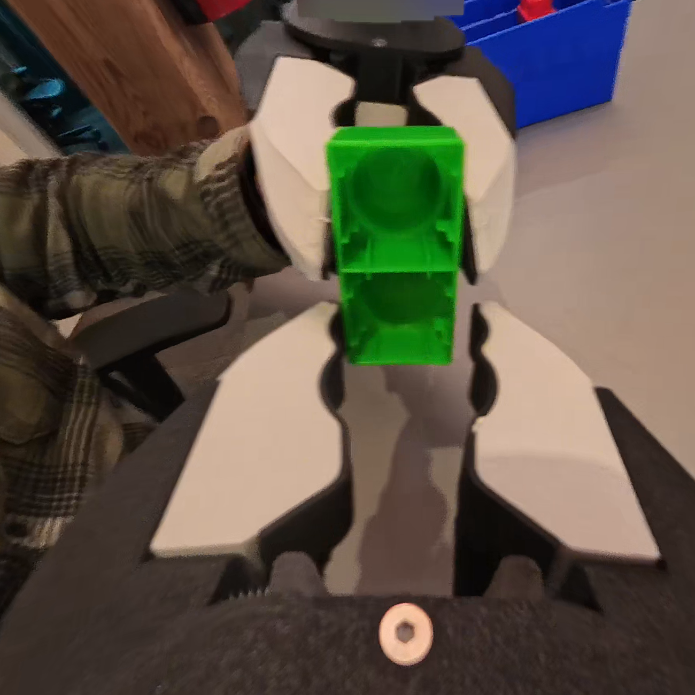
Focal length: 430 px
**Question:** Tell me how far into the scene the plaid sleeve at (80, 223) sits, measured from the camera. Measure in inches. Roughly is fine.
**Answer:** 15

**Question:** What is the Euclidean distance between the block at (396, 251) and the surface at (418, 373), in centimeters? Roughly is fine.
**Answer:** 21

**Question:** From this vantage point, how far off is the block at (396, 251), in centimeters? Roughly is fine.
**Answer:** 11

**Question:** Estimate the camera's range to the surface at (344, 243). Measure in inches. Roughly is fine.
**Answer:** 4

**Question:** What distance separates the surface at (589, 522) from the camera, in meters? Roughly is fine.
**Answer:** 0.06

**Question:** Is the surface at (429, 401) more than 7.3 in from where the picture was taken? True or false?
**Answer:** true

